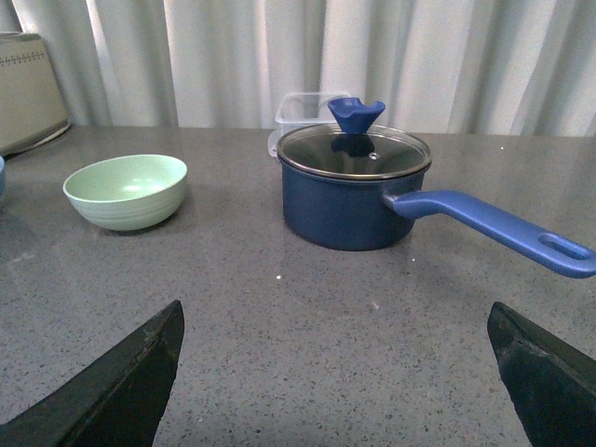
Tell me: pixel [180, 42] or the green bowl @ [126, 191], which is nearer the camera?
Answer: It looks like the green bowl @ [126, 191] is nearer.
